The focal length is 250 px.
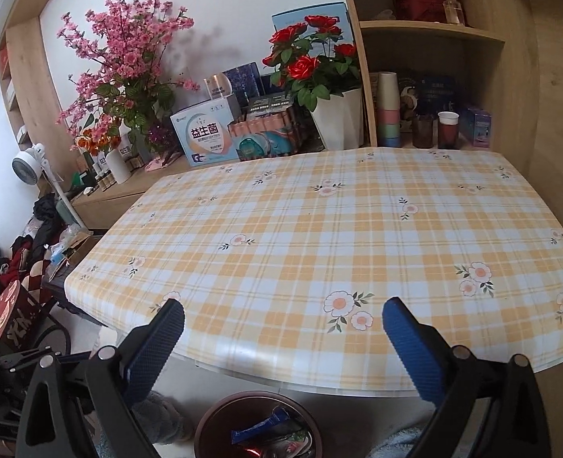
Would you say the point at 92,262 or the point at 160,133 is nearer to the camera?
the point at 92,262

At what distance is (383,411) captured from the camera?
51.2 cm

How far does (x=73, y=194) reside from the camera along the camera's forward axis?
1414 mm

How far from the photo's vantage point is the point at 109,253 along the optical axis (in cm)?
54.6

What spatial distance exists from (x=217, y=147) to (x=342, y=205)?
23.74 inches

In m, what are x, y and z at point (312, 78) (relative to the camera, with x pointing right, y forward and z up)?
(0.078, 0.552, 0.387)

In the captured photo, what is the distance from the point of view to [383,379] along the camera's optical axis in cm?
21.5

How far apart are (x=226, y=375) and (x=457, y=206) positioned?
817mm

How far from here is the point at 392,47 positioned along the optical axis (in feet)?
2.151

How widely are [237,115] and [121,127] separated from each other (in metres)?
0.866

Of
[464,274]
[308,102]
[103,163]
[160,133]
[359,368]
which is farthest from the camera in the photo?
[103,163]

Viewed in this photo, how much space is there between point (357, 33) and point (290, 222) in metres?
0.487

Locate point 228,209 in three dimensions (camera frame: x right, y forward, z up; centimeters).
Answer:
(-12.0, 55.4, 4.5)

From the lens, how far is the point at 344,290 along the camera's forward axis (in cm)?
31.5

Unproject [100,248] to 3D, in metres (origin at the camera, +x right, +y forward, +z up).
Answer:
(-0.530, 0.585, -0.056)

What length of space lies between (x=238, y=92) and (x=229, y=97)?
3.78 inches

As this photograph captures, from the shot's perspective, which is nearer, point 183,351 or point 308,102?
point 183,351

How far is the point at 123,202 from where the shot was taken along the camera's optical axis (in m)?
1.090

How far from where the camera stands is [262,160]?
732mm

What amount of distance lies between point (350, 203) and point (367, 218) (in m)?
0.057

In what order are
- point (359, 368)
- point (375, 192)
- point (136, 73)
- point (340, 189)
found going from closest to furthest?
point (359, 368), point (375, 192), point (340, 189), point (136, 73)

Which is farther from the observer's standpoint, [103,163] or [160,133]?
[103,163]

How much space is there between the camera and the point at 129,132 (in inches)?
41.97
